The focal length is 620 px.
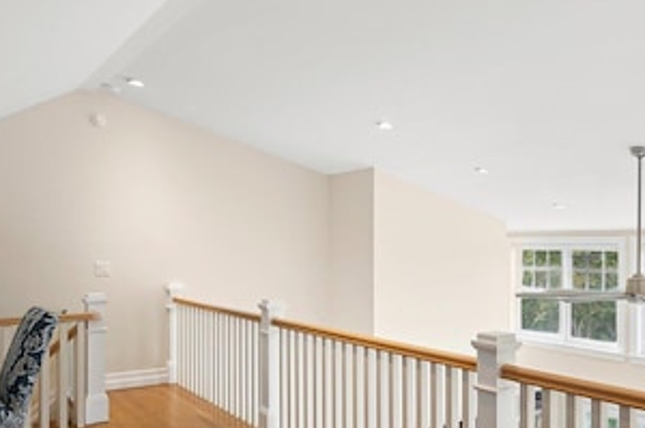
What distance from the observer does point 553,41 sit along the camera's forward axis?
11.0 ft

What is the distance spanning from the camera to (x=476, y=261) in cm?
740

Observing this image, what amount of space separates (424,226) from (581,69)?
3.41m

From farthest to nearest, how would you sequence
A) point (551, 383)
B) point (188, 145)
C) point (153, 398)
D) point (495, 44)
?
point (188, 145) > point (153, 398) > point (495, 44) > point (551, 383)

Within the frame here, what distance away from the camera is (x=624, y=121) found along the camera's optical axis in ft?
13.3

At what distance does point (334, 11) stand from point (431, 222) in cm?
368

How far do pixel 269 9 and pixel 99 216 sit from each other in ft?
10.0

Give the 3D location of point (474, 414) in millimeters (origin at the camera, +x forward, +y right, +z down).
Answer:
(2579, 663, 870)

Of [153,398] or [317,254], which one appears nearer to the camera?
[153,398]

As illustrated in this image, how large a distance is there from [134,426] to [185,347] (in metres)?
1.24

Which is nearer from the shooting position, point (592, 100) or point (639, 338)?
point (592, 100)

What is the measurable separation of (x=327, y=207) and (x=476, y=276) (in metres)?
1.99

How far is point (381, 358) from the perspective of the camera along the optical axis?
3224 mm

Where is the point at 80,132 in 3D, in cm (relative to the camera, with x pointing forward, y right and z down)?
(601, -207, -69)

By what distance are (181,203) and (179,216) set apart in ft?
0.42

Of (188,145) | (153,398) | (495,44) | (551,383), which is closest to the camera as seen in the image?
(551,383)

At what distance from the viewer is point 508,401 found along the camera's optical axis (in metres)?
2.32

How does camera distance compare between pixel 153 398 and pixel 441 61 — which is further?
pixel 153 398

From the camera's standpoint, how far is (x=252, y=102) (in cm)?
541

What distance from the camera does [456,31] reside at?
3.49 meters

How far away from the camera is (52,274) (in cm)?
580

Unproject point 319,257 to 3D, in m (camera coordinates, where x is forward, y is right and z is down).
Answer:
(6.99, 0.01, 0.49)

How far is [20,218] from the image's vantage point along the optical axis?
18.8 feet
